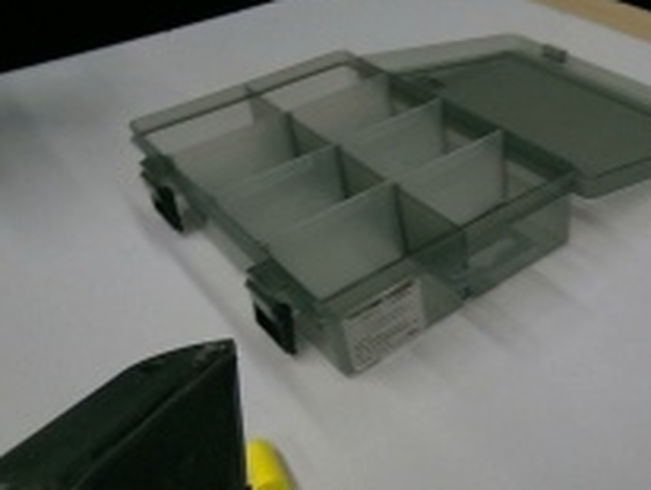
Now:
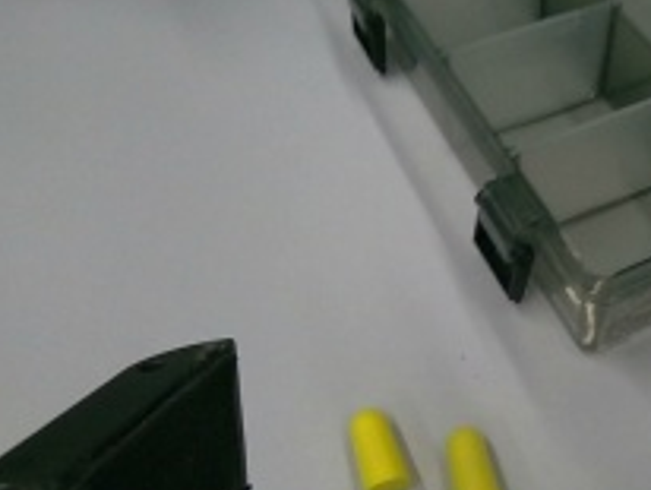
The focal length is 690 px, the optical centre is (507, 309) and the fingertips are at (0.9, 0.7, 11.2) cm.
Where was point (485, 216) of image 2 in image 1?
[254, 295]
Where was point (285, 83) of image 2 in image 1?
[102, 254]
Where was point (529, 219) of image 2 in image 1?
[280, 284]
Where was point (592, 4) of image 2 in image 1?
[319, 148]
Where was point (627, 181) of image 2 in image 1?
[369, 259]
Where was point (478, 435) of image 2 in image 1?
[269, 447]
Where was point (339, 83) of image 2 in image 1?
[147, 247]
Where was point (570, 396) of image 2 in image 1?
[341, 408]
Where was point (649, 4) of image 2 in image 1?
[365, 143]
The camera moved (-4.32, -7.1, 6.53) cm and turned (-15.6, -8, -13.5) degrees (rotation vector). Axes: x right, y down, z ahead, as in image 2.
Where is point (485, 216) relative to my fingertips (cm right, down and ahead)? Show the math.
Match in image 1: (254, 295)
Lens distortion: small
Corrected for the turn = (254, 295) rotated by (15.6, 8, 13.5) degrees = (380, 58)
Parallax in y = 58 − 216 = -158 px
Pixels from centre = 58 − 309 = -251 px
Depth = (focal length × move down − pixels from centre × move ahead) / parallax = (690 × (-7.1) − (-251) × 6.53) / (-158) = (-4899 − (-1639.03)) / (-158) = -3259.97 / (-158) = 20.6 cm
Right of the camera = (x − centre x) × depth / focal length = (485 − 507) × 20.6 / 690 = -0.7 cm
Down from the camera = (y − centre y) × depth / focal length = (216 − 309) × 20.6 / 690 = -2.8 cm
Offset = (right, down, depth) − fingertips = (-0.7, -2.8, 20.6) − (0.9, 0.7, 11.2) = (-1.6, -3.5, 9.4) cm
Would the fingertips close on that exact spot? no
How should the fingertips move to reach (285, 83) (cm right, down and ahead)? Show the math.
Match in image 1: (102, 254)
Lens distortion: small
Corrected for the turn = (102, 254) rotated by (15.6, 8, 13.5) degrees = (242, -18)
Parallax in y = -18 − 83 = -101 px
Pixels from centre = -18 − 309 = -327 px
Depth = (focal length × move down − pixels from centre × move ahead) / parallax = (690 × (-7.1) − (-327) × 6.53) / (-101) = (-4899 − (-2135.31)) / (-101) = -2763.69 / (-101) = 27.4 cm
Right of the camera = (x − centre x) × depth / focal length = (285 − 507) × 27.4 / 690 = -8.8 cm
Down from the camera = (y − centre y) × depth / focal length = (83 − 309) × 27.4 / 690 = -9.0 cm
Offset = (right, down, depth) − fingertips = (-8.8, -9.0, 27.4) − (0.9, 0.7, 11.2) = (-9.7, -9.7, 16.2) cm
Would the fingertips close on that exact spot? no
